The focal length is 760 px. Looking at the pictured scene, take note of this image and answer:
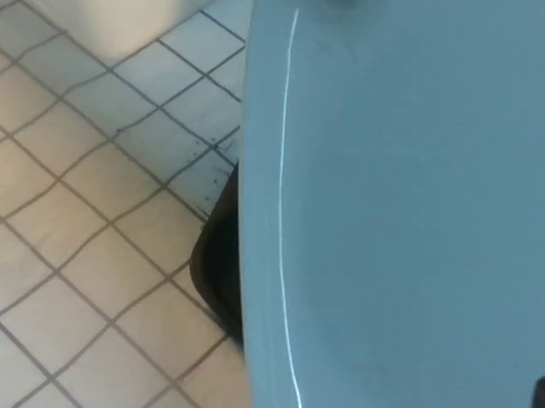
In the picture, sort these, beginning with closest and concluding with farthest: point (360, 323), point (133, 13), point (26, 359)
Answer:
point (360, 323) < point (26, 359) < point (133, 13)

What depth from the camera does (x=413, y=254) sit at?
0.277 metres

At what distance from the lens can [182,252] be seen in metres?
0.423

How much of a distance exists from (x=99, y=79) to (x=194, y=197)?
113 mm

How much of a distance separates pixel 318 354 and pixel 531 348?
0.076m

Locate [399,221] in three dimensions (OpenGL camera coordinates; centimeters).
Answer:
(4.7, -0.7, -27.9)

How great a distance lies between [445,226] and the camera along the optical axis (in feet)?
0.911

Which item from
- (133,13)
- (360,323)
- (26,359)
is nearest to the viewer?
(360,323)

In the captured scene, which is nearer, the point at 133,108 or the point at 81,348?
the point at 81,348

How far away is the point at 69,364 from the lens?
0.388 meters

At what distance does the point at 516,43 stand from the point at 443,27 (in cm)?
2.7

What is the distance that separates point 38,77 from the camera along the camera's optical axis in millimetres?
497

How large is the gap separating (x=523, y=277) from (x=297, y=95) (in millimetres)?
106

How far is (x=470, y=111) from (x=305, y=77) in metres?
0.062

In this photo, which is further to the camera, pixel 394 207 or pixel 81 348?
pixel 81 348

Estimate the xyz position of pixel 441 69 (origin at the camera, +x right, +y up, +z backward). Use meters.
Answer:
(0.063, 0.050, -0.281)

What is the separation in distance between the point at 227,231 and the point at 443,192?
15.3 cm

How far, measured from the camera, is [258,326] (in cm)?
26.5

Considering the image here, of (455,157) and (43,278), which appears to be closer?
(455,157)

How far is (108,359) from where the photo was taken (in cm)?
38.9

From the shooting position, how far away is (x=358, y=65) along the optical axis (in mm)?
283

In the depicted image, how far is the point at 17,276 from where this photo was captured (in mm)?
417

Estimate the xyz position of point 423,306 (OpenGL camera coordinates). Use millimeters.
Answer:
(55, -37, -273)
